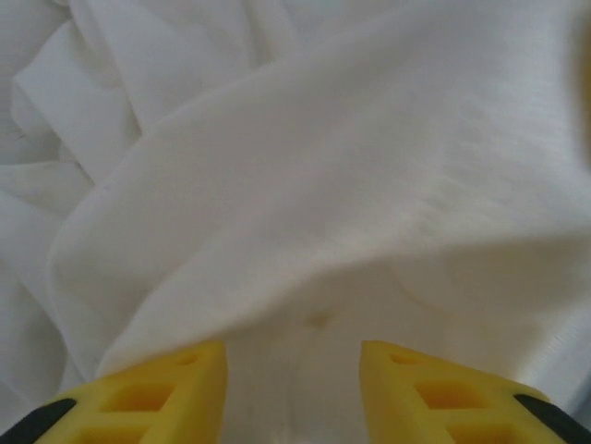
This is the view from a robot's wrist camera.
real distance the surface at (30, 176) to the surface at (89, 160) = 2.4 centimeters
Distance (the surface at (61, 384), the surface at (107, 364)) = 9.1 centimeters
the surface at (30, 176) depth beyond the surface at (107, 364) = 6.5 centimeters
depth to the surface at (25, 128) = 16.5 centimeters
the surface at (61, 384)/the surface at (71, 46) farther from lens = the surface at (71, 46)
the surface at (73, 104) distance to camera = 14.7 centimeters
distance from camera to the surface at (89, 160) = 14.4 centimeters
